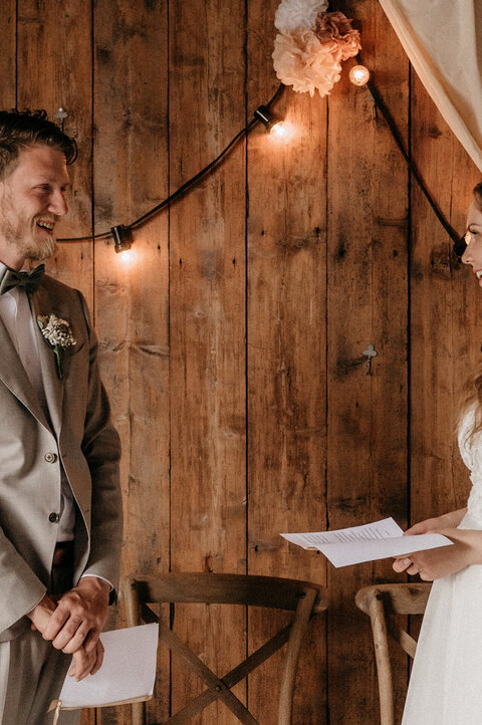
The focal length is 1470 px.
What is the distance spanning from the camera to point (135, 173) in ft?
12.7

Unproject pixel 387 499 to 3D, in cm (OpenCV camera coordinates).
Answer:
(38, 36, 380)

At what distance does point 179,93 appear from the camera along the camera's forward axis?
12.7ft

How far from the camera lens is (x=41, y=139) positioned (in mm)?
2843

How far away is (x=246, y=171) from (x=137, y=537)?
1004mm

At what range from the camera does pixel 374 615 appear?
11.2 ft

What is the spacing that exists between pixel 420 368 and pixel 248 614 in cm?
79

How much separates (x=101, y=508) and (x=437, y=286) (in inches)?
45.8

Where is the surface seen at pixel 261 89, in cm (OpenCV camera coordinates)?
(5, -70, 382)

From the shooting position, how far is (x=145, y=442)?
388cm

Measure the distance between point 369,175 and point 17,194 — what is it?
48.8 inches

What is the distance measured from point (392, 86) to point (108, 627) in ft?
5.20

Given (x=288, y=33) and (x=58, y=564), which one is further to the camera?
(x=288, y=33)

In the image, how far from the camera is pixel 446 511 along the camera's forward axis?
12.5 feet

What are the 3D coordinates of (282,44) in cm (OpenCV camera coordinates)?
(10, -78, 368)

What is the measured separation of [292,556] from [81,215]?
3.46ft

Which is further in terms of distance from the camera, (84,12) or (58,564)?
(84,12)

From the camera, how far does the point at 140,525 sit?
3.89 meters

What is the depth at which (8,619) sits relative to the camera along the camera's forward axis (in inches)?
106

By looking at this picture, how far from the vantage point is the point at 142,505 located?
388cm
